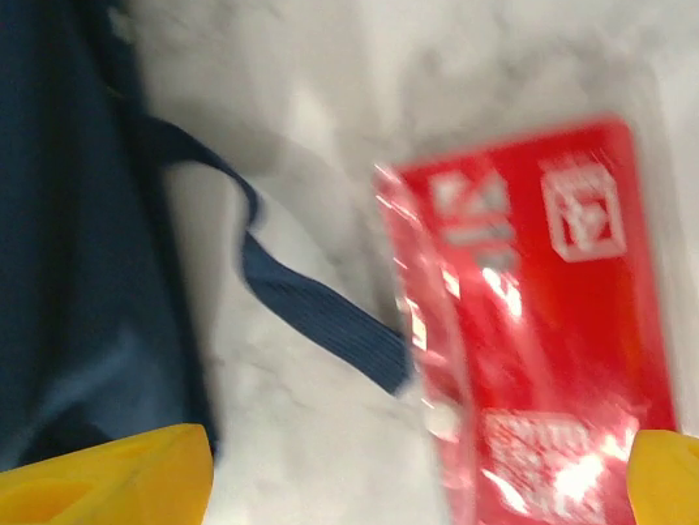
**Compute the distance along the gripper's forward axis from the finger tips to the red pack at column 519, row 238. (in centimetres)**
7.0 cm

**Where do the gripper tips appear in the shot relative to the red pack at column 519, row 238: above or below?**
below

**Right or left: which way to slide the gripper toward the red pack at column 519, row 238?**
right

